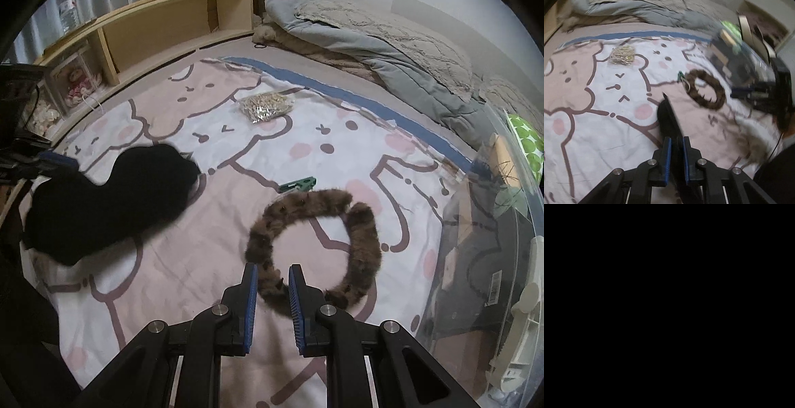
Please determine how far apart the pink-and-white cartoon-bear bedsheet at <585, 132> and the spot at pixel <619, 38> are. Reply in plain English. The pink-and-white cartoon-bear bedsheet at <585, 132> and the spot at pixel <619, 38> sit about 378 millimeters from each other.
What depth would a depth sensor at the camera report for the pink-and-white cartoon-bear bedsheet at <585, 132>? Reply in plain English. From where the picture was taken, the pink-and-white cartoon-bear bedsheet at <585, 132> is about 197 millimeters away.
Range to the spot at pixel <680, 77>? Reply in plain English. The distance between the lens and the spot at pixel <680, 77> is 366 millimeters.
I want to know how far the spot at pixel <709, 56> is from the camera. Reply in plain English. Seen from the camera, the spot at pixel <709, 56> lies at a depth of 483 millimeters.
